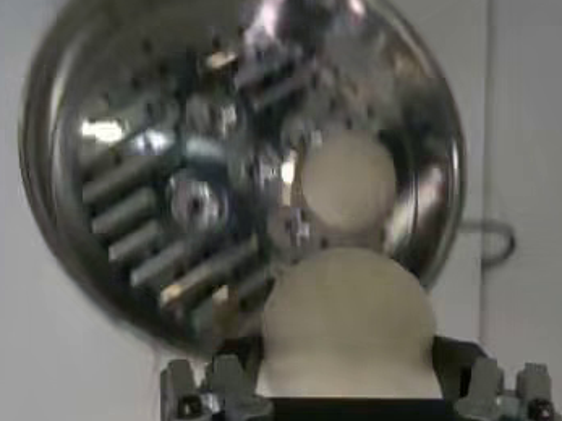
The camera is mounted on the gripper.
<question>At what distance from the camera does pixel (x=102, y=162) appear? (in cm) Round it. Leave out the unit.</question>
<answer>39</answer>
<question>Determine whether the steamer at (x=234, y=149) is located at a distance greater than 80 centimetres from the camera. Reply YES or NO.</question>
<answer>NO.</answer>
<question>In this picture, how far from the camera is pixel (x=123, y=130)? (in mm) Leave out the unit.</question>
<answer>401</answer>
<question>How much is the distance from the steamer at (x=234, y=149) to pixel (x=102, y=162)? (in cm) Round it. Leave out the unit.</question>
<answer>10</answer>
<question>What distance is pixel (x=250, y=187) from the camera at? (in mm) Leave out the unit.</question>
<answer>413</answer>
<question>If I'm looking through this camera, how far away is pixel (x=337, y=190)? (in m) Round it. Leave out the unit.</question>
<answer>0.39</answer>
